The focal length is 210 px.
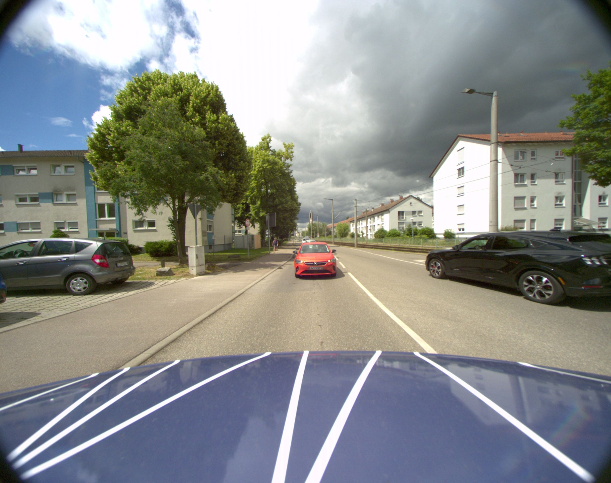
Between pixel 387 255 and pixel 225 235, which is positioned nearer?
pixel 387 255

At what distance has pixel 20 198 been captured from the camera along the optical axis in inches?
794

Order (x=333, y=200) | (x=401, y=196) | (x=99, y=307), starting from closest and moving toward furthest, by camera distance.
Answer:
(x=99, y=307) → (x=333, y=200) → (x=401, y=196)

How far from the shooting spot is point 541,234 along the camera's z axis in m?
25.3

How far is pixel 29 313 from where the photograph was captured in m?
4.94

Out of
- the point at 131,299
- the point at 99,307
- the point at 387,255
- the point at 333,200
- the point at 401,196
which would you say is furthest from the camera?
the point at 401,196

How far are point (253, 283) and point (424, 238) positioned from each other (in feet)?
99.1

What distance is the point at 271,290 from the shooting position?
7376 millimetres

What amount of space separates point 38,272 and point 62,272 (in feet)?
1.66

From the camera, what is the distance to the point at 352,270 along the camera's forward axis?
10794mm

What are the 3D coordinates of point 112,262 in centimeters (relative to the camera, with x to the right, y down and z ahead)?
(-587, 57, 648)

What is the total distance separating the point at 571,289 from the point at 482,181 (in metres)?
30.7

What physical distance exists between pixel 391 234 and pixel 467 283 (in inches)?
1484

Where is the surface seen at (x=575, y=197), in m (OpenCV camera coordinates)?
(32.63, -5.55, 26.06)

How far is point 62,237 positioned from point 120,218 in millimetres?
4086

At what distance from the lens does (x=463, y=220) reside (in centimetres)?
3111

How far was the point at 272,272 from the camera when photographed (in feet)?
36.3

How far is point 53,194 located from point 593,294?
111ft

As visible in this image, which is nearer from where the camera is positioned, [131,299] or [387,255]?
[131,299]

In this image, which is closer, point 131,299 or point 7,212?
point 131,299

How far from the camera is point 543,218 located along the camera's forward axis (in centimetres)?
2520

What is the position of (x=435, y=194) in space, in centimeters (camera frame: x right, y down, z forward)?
(2246, -858, 3732)

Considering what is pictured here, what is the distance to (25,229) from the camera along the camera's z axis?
66.6ft
